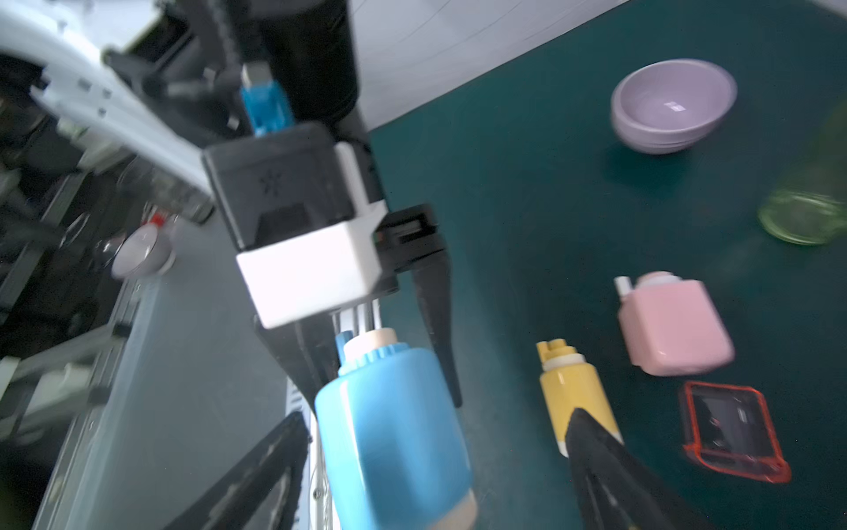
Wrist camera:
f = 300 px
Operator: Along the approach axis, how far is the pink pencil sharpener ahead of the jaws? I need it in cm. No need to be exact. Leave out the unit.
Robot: 14
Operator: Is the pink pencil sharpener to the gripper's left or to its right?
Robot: right
